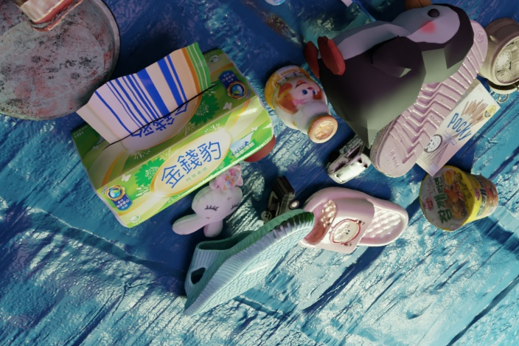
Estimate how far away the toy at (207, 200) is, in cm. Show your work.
Edge pixels: (239, 164), (184, 234)
Physical span ≈ 11.4 cm
Span in the image = √((239 - 184)² + (234 - 164)²) = 89 px
Focal length ≈ 680 px
Depth = focal length × physical span / span in the image = 680 × 11.4 / 89 = 87.1 cm
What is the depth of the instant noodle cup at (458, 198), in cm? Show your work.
Edge pixels: (419, 198), (498, 198)
Physical span ≈ 12.6 cm
Span in the image = 498 - 419 = 79 px
Depth = focal length × physical span / span in the image = 680 × 12.6 / 79 = 108.5 cm
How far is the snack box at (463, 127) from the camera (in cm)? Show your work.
Edge pixels: (489, 92), (419, 166)
Physical span ≈ 15.2 cm
Span in the image = √((489 - 419)² + (166 - 92)²) = 102 px
Depth = focal length × physical span / span in the image = 680 × 15.2 / 102 = 101.3 cm
